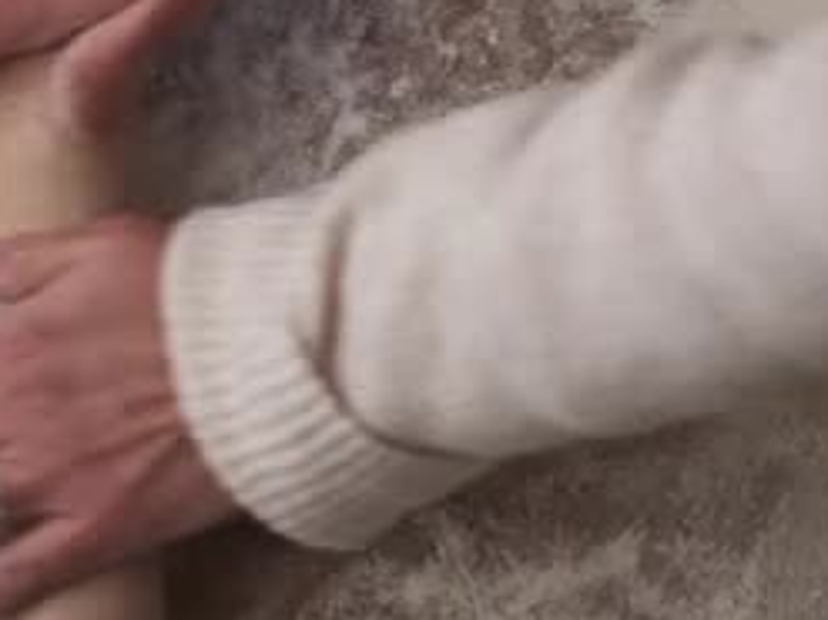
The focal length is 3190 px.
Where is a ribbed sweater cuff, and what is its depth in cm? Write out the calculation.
Pixel: (279, 383)
Edges: (196, 216), (363, 544)
Size in pixels = √((363 - 196)² + (544 - 216)²) = 368 px
Physical size ≈ 9.3 cm
Depth = focal length · physical size / size in pixels = 3190 · 9.3 / 368 = 80.6 cm
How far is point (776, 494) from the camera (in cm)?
85.9
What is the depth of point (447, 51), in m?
0.891
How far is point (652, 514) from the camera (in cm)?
86.0
